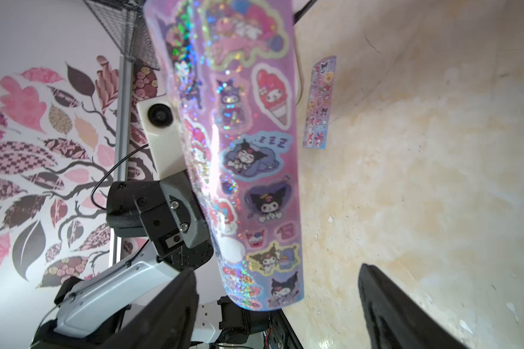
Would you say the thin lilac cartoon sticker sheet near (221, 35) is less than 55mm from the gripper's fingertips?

Nope.

